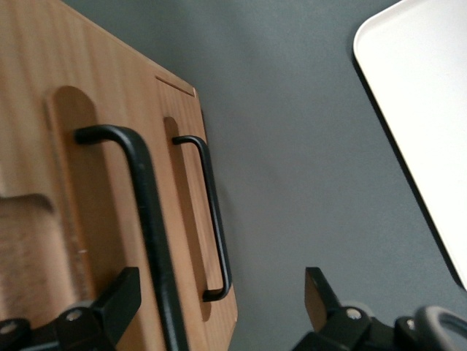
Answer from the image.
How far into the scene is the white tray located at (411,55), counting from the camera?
338 mm
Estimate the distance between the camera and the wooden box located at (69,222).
116 mm
